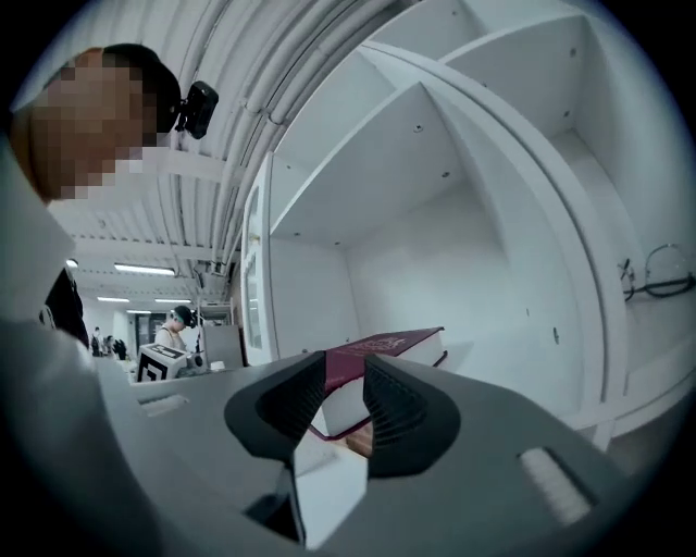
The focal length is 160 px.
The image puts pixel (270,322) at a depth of 0.303 meters.
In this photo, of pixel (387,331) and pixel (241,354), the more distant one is pixel (241,354).
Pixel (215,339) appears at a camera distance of 1.820 meters.
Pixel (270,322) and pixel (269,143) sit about 1.169 meters from each other.
